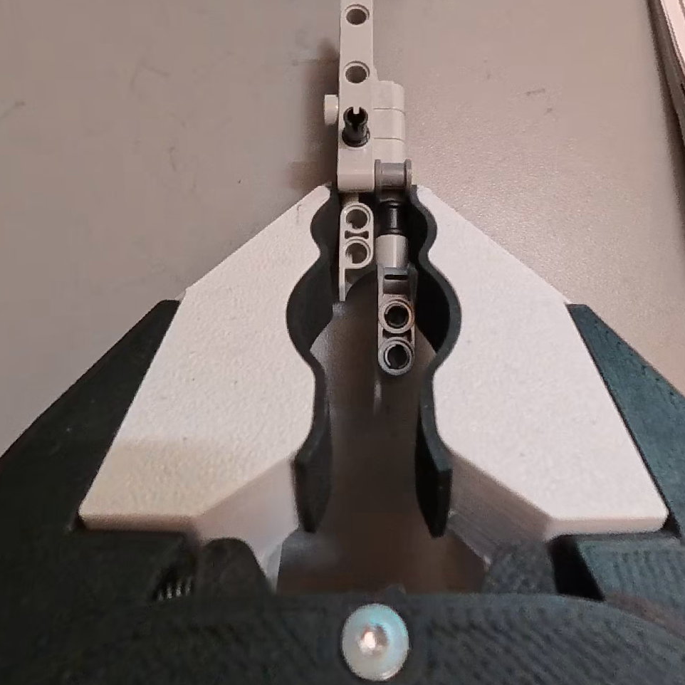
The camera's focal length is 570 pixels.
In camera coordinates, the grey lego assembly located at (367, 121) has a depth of 122 mm.
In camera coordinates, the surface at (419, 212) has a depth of 116 mm.
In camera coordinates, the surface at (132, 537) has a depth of 68 mm.
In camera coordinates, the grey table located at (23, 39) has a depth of 152 mm.
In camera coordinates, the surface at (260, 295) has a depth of 96 mm.
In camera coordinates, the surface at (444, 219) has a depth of 113 mm.
